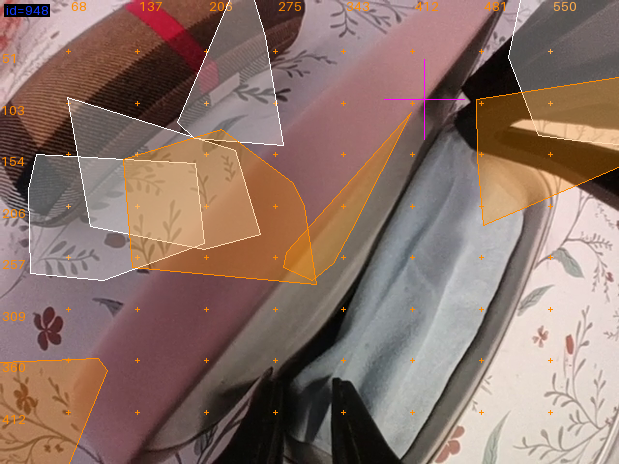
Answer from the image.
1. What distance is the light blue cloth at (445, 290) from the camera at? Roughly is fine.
118 mm
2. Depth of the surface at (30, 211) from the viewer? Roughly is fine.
86 mm
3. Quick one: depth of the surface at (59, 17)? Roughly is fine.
145 mm
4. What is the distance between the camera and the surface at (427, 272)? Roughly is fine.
118 mm
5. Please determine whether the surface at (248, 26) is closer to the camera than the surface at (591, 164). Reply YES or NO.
NO
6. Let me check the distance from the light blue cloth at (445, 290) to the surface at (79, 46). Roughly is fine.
171 mm
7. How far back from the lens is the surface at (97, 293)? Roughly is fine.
108 mm
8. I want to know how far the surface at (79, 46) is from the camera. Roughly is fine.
93 mm
